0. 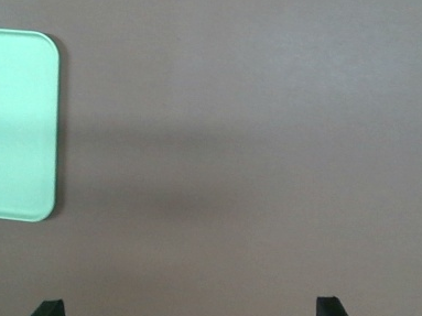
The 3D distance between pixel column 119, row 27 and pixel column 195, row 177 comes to 22.6 centimeters.
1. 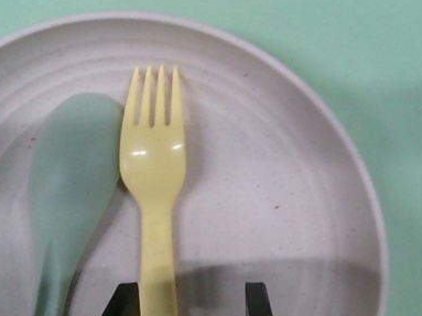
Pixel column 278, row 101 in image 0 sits 56.3 centimeters from the camera.
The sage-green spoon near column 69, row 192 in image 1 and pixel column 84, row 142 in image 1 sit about 1.9 centimeters from each other.
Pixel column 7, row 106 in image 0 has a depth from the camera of 59.8 centimeters.
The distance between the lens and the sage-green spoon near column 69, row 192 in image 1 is 16.1 centimeters.
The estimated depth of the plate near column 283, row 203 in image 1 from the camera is 17.3 centimeters.
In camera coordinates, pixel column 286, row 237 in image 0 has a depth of 59.1 centimeters.
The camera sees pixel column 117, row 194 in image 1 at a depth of 17.3 centimeters.
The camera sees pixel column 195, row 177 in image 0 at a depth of 59.1 centimeters.
